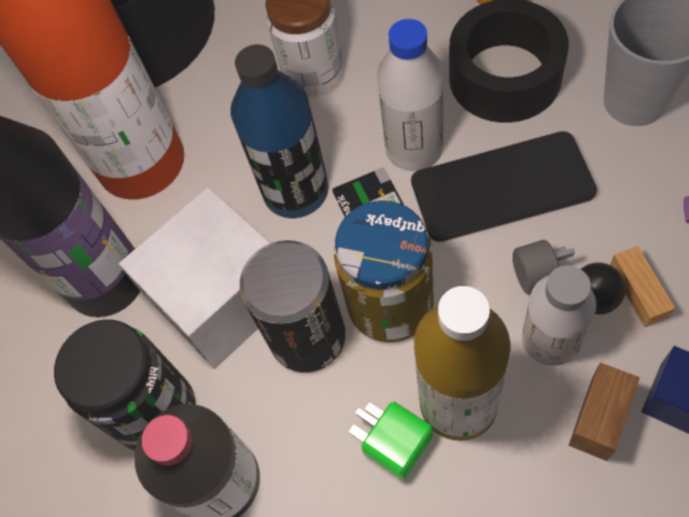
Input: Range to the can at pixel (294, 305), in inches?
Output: 23.1
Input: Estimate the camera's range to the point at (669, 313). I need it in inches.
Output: 26.3
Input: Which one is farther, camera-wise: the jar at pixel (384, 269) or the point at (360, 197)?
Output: point at (360, 197)
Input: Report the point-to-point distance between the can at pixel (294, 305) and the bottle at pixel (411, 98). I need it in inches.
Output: 8.0
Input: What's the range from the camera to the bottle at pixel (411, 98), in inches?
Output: 26.3
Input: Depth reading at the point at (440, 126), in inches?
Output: 28.7
